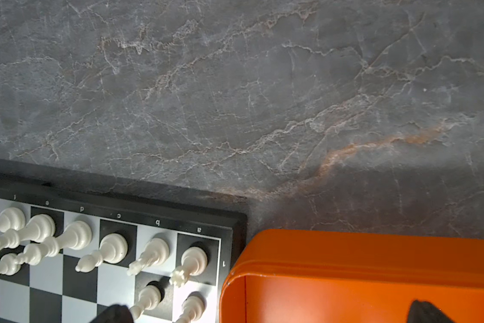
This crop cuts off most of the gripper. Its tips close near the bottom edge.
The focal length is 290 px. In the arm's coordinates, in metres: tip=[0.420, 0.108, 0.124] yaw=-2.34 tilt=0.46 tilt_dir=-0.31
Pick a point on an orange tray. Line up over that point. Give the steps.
Orange tray: at (319, 292)
Going straight down, the gripper lands at: (300, 220)
Error right in the picture ≈ 0.015 m
Error up in the picture ≈ -0.047 m
Picture right, in the arm's axes = (cos(yaw), sin(yaw)) = (cos(-2.34), sin(-2.34)) = (-0.696, -0.718)
Picture up, in the arm's axes = (-sin(yaw), cos(yaw)) = (0.718, -0.696)
Move = error right × picture right + error up × picture up = 0.015 × (-0.696, -0.718) + (-0.047) × (0.718, -0.696) = (-0.044, 0.022) m
Goal = tip + move = (0.420, 0.108) + (-0.044, 0.022) = (0.376, 0.130) m
Distance to move = √((-0.044)² + 0.022²) = 0.049 m
Lined up already (within 0.02 m)? 0.049 ≥ 0.02, so no
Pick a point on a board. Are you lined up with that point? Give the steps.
Board: at (5, 321)
Going straight down, the gripper lands at: (300, 220)
Error right in the picture ≈ -0.244 m
Error up in the picture ≈ -0.090 m
Picture right, in the arm's axes = (cos(yaw), sin(yaw)) = (cos(-2.34), sin(-2.34)) = (-0.696, -0.718)
Picture up, in the arm's axes = (-sin(yaw), cos(yaw)) = (0.718, -0.696)
Move = error right × picture right + error up × picture up = -0.244 × (-0.696, -0.718) + (-0.090) × (0.718, -0.696) = (0.105, 0.238) m
Goal = tip + move = (0.420, 0.108) + (0.105, 0.238) = (0.525, 0.346) m
Distance to move = √(0.105² + 0.238²) = 0.260 m
Lined up (within 0.02 m)? 0.260 ≥ 0.02, so no
